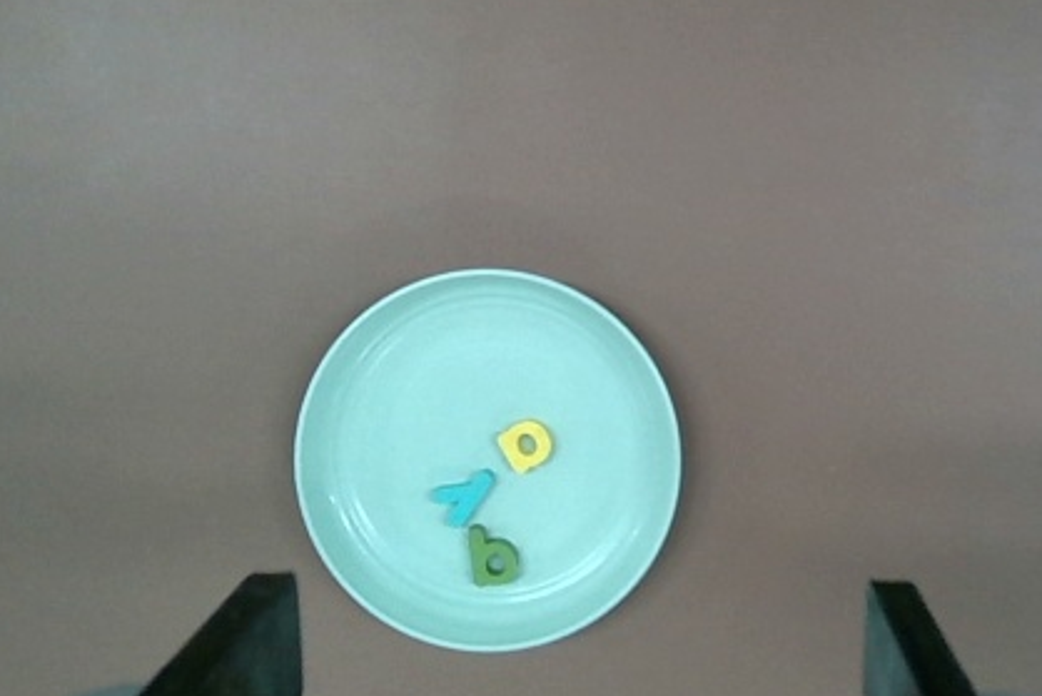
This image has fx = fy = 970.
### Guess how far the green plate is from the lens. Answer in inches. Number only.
20.3

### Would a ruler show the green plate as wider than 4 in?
yep

